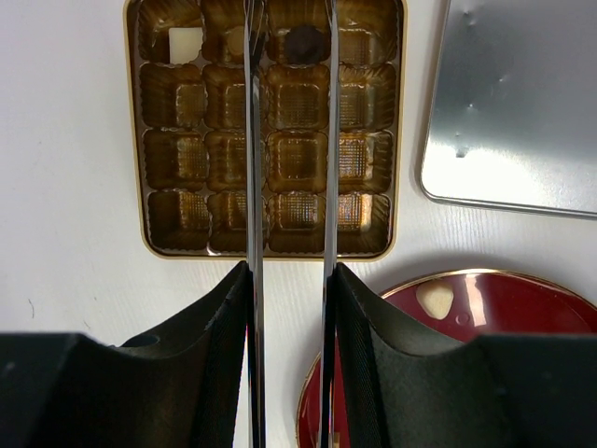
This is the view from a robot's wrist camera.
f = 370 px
### Next: point (x=86, y=355) or point (x=211, y=77), which is closer to the camera?
A. point (x=86, y=355)
B. point (x=211, y=77)
A.

### Estimate the camera's range to point (x=287, y=50).
A. 16.2 centimeters
B. 25.9 centimeters
B.

### Give me the depth of point (x=318, y=84).
A. 54.1 centimeters
B. 27.6 centimeters
C. 14.1 centimeters
D. 105.9 centimeters
B.

### Range to point (x=189, y=282)?
A. 32.7 centimeters
B. 52.8 centimeters
A.

### What is the distance between the camera and point (x=394, y=165)?
A. 24.7 centimeters
B. 38.9 centimeters
A.

